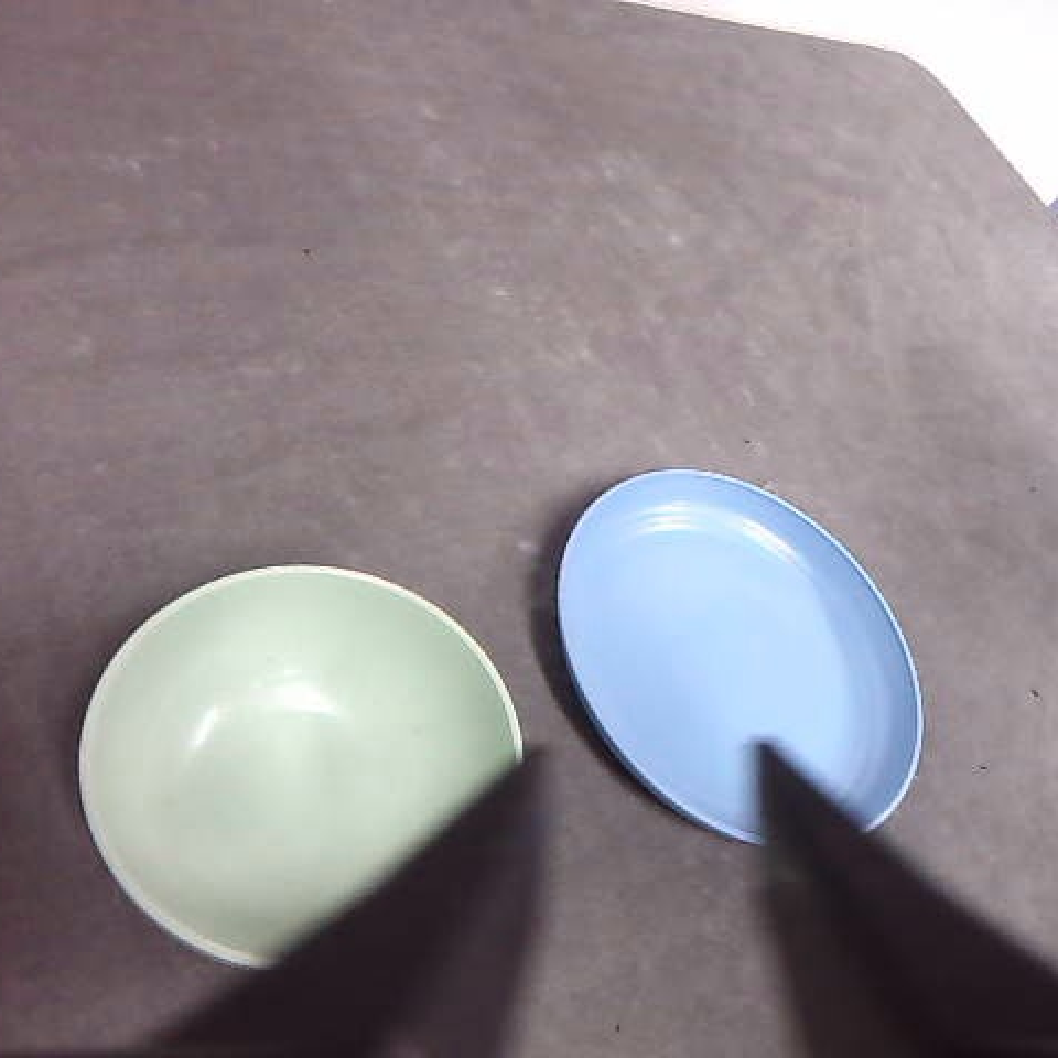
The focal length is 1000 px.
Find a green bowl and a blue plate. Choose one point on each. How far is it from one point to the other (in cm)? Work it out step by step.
Green bowl: pixel (296, 721), depth ~ 37.9 cm
Blue plate: pixel (721, 627), depth ~ 49.8 cm
Offset across the image ~ 17.0 cm
Depth offset = 49.8 - 37.9 = 11.9 cm
Straight-line distance = sqrt(offset across the image**2 + depth offset**2) = sqrt(17.0**2 + 11.9**2) = 20.8 cm
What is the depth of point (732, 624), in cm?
50.0
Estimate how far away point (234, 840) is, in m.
0.343
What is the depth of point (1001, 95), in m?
1.315
